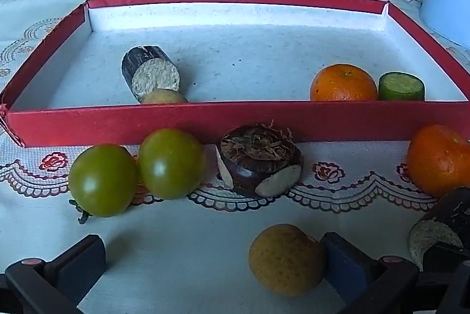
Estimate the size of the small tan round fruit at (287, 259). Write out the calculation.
Actual size ~ 2.6 cm
Edges: (267, 290), (305, 233)
Size in pixels = sqrt((305 - 267)**2 + (290 - 233)**2) = 69 px
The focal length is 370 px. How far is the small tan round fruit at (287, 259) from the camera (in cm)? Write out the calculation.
Distance from the camera = focal length * actual size / size in pixels = 370 * 2.6 / 69 = 13.9 cm
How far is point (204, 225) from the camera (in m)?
0.17
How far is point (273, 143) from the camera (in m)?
0.18
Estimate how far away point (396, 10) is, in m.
0.32
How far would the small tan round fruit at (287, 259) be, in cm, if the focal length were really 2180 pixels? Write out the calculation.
Distance from the camera = focal length * actual size / size in pixels = 2180 * 2.6 / 69 = 82.1 cm
